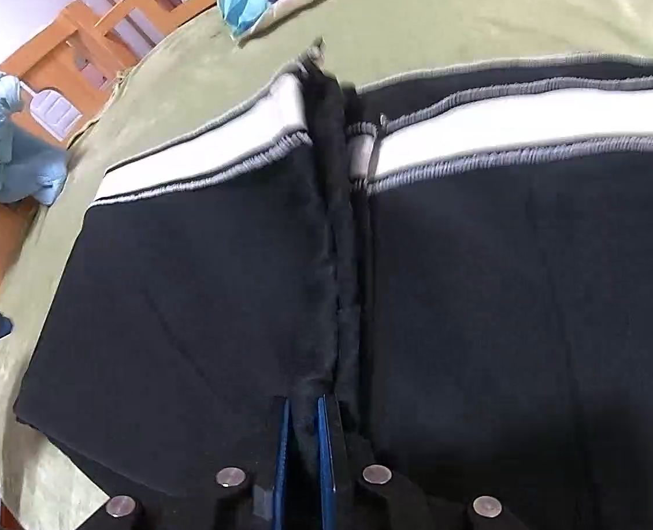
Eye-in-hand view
Of the surface at (123, 400) and the surface at (150, 192), the more distant from the viewpoint is the surface at (150, 192).
The surface at (67, 384) and the surface at (229, 22) are twenty-two inches apart.
Taking depth into account, the surface at (66, 515) and the surface at (123, 400) are five inches apart.
From the look of it, the surface at (67, 384) is seven inches from the camera.
